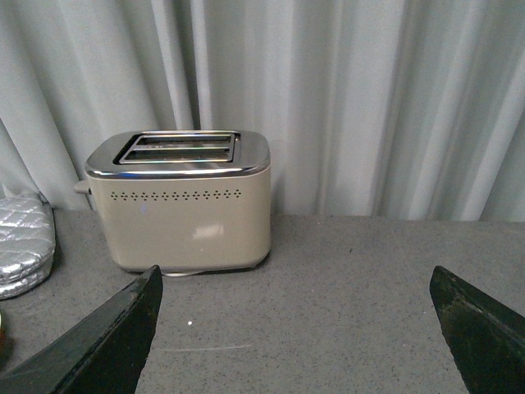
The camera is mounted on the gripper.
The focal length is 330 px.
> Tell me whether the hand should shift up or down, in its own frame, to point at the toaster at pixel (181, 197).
down
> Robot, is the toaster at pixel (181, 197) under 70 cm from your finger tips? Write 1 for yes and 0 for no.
1
